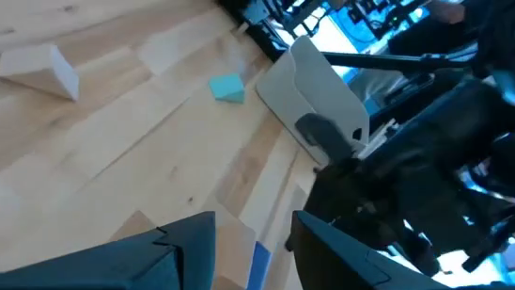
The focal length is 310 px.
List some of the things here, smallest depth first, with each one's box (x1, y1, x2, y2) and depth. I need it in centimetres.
wooden block: [108, 211, 156, 242], 25.4 cm
teal block: [209, 73, 244, 103], 41.5 cm

